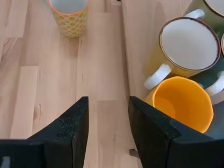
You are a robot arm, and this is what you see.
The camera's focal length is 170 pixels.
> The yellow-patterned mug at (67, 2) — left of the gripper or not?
yes
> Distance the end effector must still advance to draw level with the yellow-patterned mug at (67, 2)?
0.336 m
